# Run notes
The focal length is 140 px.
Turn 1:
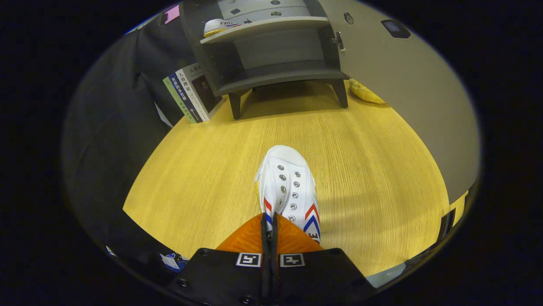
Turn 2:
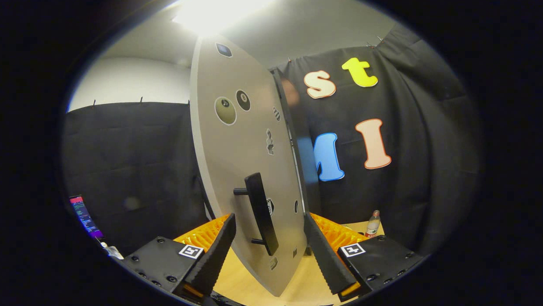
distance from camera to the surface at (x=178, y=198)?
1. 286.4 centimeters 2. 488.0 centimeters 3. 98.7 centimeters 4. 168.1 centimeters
3
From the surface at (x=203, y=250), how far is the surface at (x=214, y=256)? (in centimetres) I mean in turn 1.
0.9 centimeters.
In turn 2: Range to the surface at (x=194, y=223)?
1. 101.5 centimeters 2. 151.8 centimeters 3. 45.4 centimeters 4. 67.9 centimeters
1
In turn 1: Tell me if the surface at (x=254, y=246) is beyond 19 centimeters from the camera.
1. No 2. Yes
1
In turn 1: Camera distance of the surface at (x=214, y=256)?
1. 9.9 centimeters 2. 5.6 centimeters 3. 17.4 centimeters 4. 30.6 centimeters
2
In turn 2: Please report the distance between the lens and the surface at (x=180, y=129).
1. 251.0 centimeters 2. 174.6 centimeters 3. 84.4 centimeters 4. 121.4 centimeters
4
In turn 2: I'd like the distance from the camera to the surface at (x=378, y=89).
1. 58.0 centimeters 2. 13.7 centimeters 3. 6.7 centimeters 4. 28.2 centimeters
1
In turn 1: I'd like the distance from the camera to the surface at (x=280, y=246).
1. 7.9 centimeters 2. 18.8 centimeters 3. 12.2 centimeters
1
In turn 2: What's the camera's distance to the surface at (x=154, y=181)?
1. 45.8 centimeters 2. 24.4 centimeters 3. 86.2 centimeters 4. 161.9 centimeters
3
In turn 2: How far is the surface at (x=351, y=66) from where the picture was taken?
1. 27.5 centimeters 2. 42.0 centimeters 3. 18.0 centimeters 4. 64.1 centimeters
4
